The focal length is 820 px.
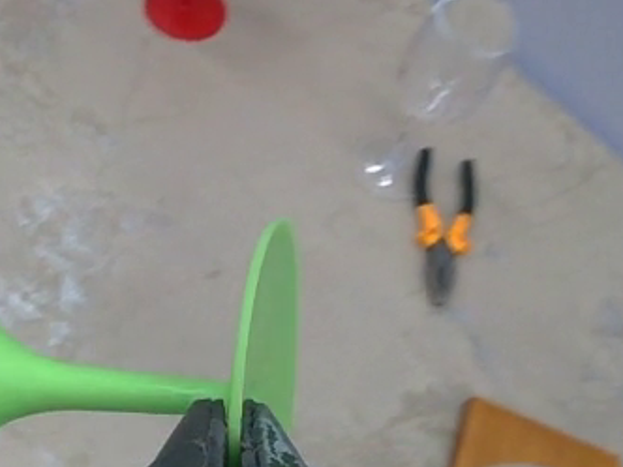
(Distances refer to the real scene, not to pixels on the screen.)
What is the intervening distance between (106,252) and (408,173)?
0.872ft

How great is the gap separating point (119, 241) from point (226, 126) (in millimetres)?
142

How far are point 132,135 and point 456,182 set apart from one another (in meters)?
0.28

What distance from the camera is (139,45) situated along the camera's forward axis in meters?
0.71

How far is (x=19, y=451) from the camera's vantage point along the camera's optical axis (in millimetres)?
524

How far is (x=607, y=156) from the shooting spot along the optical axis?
77.4 cm

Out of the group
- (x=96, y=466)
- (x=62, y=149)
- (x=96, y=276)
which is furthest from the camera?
(x=62, y=149)

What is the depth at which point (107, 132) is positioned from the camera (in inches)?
25.88

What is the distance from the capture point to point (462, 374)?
63.2cm

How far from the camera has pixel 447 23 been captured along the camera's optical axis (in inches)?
22.06

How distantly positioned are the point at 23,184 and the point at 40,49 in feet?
0.44

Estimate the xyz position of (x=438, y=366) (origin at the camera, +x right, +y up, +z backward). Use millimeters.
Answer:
(96, -103, -630)

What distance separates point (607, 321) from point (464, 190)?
15.9 cm

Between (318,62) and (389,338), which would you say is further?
(318,62)

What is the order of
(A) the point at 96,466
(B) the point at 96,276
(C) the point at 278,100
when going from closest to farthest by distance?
1. (A) the point at 96,466
2. (B) the point at 96,276
3. (C) the point at 278,100

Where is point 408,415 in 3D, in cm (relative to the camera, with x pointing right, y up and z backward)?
(7.0, -13.5, -60.4)

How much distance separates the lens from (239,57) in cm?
72.7

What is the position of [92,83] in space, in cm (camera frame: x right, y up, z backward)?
(-18.4, 12.5, -67.7)

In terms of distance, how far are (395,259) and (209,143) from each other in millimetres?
180

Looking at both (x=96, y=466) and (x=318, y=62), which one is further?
(x=318, y=62)

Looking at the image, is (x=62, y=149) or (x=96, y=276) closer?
(x=96, y=276)

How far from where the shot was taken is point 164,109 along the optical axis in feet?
2.23

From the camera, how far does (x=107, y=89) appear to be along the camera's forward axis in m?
0.68
